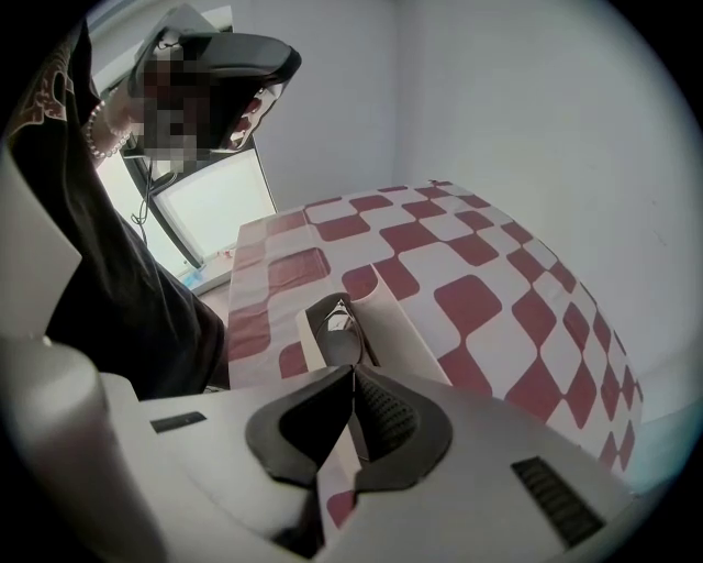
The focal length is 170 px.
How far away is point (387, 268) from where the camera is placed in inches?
8.46

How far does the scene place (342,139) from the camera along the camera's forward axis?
37.86 inches

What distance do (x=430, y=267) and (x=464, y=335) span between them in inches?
3.88

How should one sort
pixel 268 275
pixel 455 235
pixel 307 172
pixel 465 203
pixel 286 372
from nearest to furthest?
pixel 286 372, pixel 268 275, pixel 455 235, pixel 465 203, pixel 307 172

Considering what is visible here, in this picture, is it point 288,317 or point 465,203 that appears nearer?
point 288,317

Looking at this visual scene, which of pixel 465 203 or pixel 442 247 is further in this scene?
pixel 465 203

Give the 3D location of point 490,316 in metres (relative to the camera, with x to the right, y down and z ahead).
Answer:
(0.163, 0.041, 0.163)

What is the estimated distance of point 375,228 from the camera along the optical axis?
0.274 metres

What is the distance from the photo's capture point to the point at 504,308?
0.547ft

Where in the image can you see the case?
(401, 329)

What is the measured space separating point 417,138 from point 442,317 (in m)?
1.354

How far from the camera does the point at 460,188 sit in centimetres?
40.3

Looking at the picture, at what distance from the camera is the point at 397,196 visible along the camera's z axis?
1.173 ft

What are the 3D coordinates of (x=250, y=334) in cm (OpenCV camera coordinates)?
(-11.5, 6.0, 16.4)

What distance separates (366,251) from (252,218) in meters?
1.430

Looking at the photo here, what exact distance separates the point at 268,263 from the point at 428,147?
50.28 inches

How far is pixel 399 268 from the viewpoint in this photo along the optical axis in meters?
0.215

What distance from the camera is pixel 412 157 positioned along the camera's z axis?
41.85 inches
